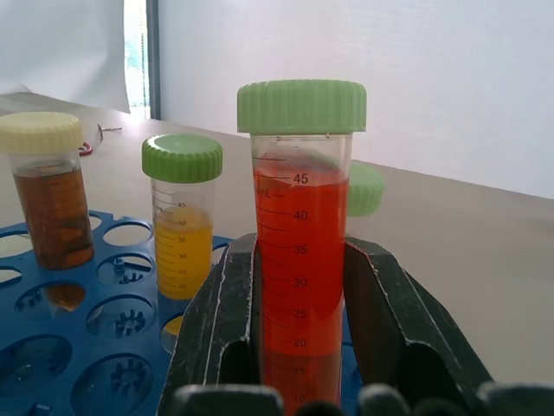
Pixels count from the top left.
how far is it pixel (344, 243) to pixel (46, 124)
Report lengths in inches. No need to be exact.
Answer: 6 in.
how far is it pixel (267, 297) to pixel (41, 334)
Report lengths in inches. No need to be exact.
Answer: 4 in.
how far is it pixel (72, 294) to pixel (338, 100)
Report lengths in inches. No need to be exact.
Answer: 6 in.
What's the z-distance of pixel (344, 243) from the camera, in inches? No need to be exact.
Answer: 4 in.
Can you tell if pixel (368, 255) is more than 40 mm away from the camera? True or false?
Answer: True.
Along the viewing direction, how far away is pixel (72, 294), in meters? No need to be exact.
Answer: 0.17 m.
